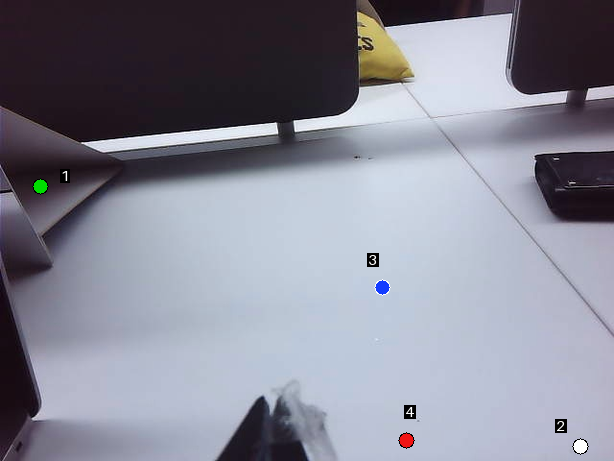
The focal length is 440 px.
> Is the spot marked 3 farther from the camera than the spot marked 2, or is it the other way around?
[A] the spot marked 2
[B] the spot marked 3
B
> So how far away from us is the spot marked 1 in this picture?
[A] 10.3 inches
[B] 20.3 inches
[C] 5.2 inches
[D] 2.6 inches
B
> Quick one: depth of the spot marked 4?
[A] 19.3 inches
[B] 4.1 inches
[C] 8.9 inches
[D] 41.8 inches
C
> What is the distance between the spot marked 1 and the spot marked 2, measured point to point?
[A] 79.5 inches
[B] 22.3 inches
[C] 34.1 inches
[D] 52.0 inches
B
